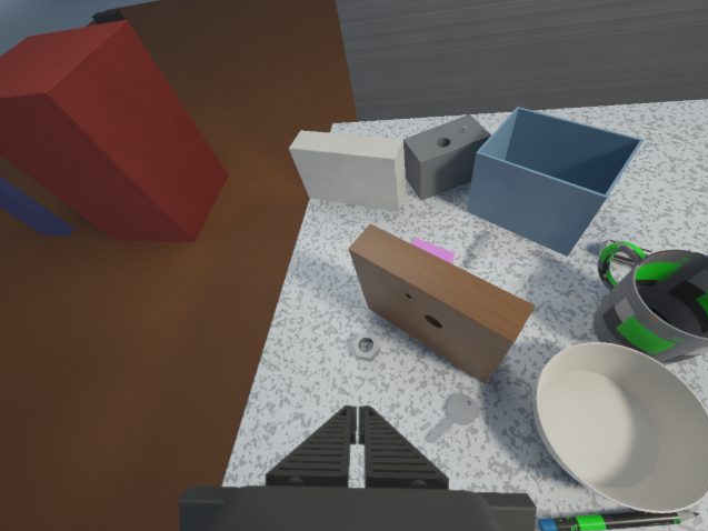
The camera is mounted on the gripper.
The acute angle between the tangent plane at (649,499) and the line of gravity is 14°.
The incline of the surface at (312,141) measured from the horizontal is 0°.
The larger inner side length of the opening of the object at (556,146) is 4.8 in.
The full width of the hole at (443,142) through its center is 0.7 in.
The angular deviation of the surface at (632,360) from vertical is 9°.
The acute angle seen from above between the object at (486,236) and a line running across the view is 52°.
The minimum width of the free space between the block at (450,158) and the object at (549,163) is 0.5 in.
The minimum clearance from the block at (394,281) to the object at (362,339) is 0.9 in.
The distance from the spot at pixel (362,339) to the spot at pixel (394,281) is 4.2 in.
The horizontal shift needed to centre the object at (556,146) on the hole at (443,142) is 4.8 in.
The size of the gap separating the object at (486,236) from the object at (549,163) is 0.8 in.
